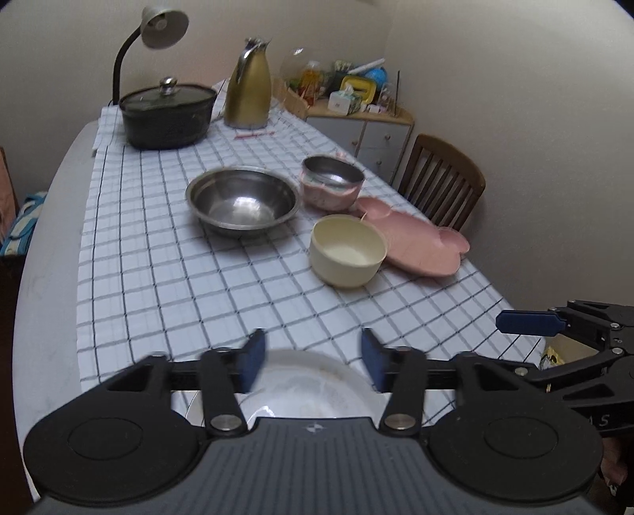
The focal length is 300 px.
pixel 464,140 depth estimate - 41 in
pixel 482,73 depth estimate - 33 in
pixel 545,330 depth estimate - 6 in
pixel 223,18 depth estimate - 31 in
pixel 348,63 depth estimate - 47 in
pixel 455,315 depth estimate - 17 in
